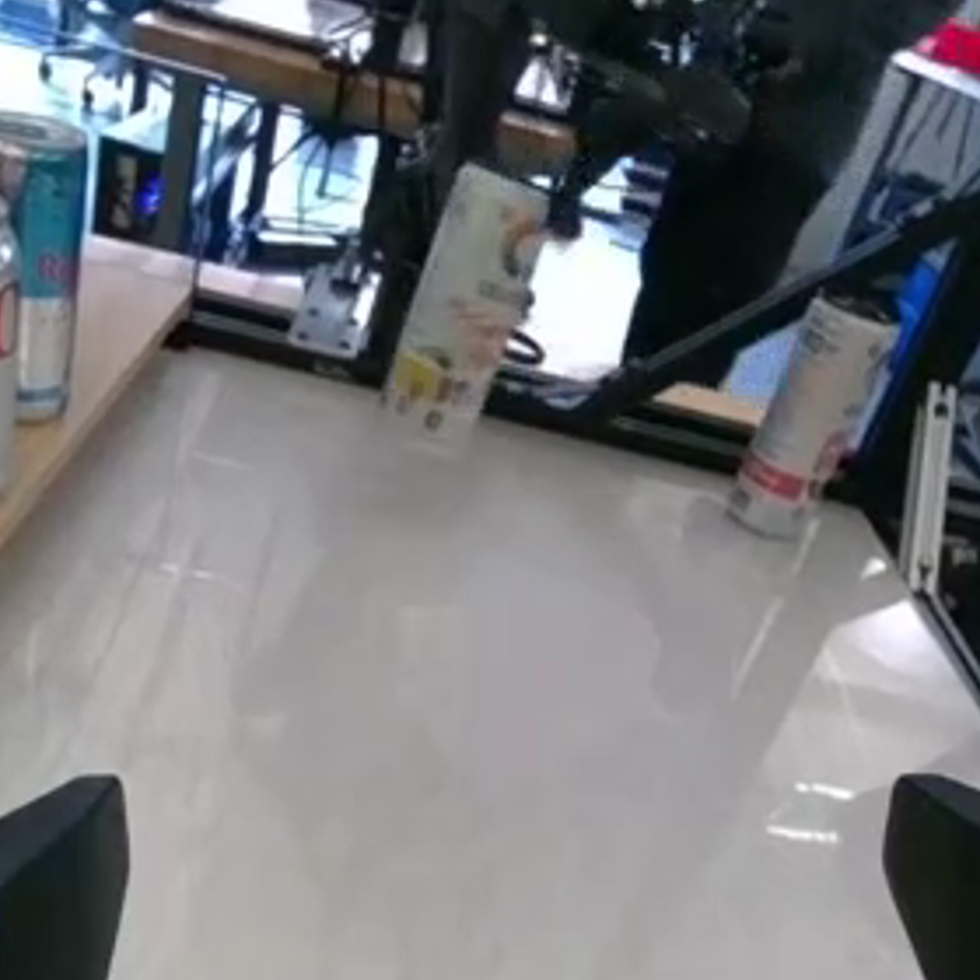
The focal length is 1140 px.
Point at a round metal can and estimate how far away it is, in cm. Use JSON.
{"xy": [26, 148], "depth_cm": 49.1}
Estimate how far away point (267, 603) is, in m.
0.582
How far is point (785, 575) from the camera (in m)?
0.782
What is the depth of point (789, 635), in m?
0.707
